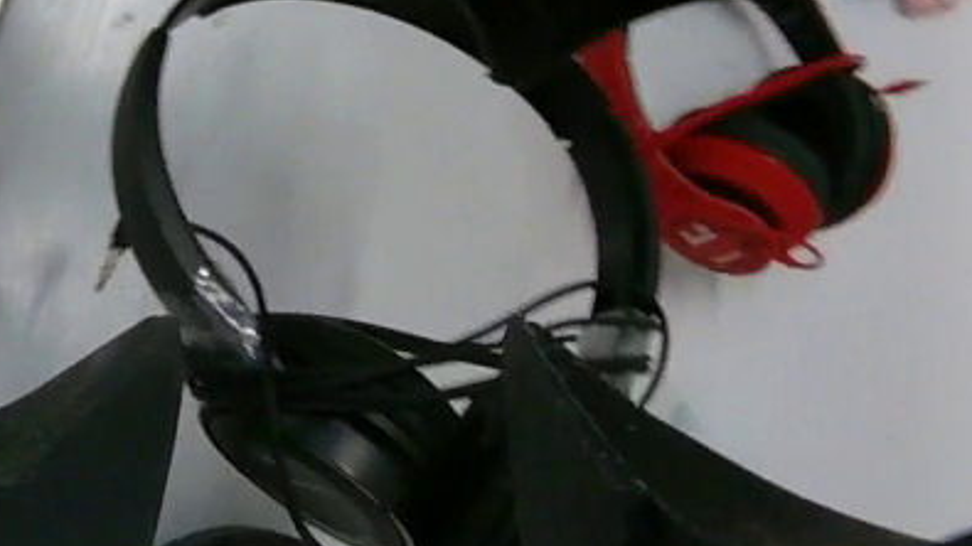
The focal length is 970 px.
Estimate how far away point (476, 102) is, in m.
0.472
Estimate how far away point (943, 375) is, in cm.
61.8
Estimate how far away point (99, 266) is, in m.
0.381
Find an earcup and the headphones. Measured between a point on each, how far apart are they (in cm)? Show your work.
Earcup: pixel (837, 119), depth ≈ 48.3 cm
Headphones: pixel (362, 446), depth ≈ 22.9 cm
Gap in the image plane ≈ 25.7 cm
Depth gap = 48.3 - 22.9 = 25.4 cm
Distance = √(gap in the image plane² + depth gap²) = √(25.7² + 25.4²) = 36.1 cm
